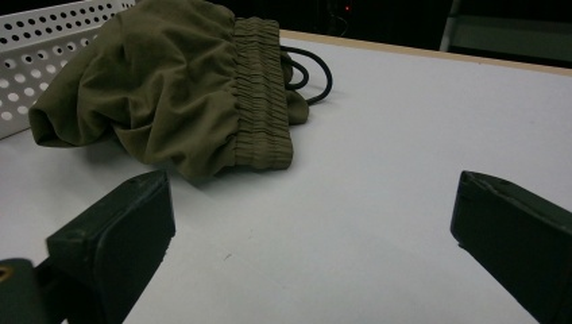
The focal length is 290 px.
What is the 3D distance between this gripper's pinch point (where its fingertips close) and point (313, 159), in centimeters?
14.4

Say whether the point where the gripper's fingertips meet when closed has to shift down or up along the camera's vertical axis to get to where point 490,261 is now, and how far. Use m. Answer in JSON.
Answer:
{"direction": "down", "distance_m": 0.020}

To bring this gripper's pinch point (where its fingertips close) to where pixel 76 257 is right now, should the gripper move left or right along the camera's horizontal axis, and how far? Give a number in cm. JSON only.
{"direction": "left", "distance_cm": 4.7}

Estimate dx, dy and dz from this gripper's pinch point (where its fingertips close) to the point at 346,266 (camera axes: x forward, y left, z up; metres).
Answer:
(0.063, -0.027, -0.056)

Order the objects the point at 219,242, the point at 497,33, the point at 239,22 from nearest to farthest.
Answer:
the point at 219,242 → the point at 239,22 → the point at 497,33

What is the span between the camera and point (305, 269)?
177 mm

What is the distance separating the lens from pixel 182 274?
0.179 metres

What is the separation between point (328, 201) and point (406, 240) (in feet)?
0.192

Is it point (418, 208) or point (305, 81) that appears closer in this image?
point (418, 208)

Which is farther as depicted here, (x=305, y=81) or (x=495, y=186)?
(x=305, y=81)

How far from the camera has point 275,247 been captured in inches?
7.47

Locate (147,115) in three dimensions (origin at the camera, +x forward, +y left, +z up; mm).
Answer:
(222, 105, 35)

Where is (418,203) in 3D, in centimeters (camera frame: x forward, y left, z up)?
(20.9, -9.5, -3.0)

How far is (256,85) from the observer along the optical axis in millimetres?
249

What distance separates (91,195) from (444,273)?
266mm

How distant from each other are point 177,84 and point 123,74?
1.82 inches

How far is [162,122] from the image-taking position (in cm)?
21.3

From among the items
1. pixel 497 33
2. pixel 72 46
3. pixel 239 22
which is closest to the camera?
pixel 239 22

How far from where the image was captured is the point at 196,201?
22.6cm

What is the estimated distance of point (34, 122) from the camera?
0.751 feet

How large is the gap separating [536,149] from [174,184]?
0.999 feet

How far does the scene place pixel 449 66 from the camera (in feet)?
1.253

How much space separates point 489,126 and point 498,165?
0.193 ft

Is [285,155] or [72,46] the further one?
[72,46]

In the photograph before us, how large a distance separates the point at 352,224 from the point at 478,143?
14.8cm

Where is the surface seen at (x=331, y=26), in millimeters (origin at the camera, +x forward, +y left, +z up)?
(1904, -298, 882)

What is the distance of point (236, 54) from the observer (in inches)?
10.04
